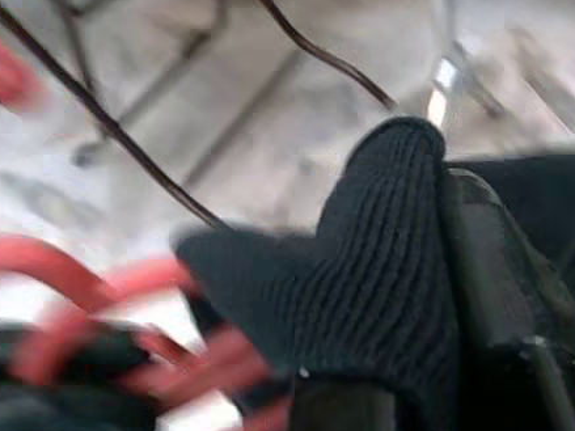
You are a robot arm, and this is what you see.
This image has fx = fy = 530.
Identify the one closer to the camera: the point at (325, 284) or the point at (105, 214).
the point at (325, 284)
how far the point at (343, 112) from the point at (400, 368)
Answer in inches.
about 44.0 inches
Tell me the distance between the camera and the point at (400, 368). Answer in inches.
about 2.6 inches
